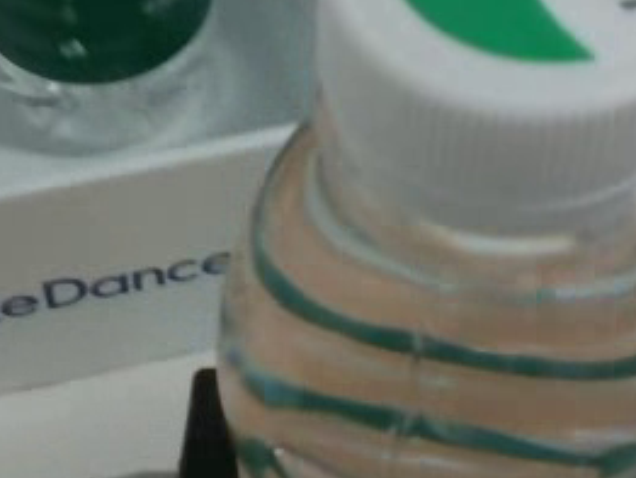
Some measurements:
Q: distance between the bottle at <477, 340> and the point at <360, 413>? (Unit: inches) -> Around 0.7 in.
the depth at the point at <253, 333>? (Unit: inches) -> 6.1 in.
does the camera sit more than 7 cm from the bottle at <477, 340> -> Yes
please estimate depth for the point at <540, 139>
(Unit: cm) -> 12.0 cm, roughly.
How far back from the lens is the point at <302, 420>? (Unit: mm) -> Around 154 mm.
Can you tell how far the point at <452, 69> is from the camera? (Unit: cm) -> Depth: 12.0 cm.
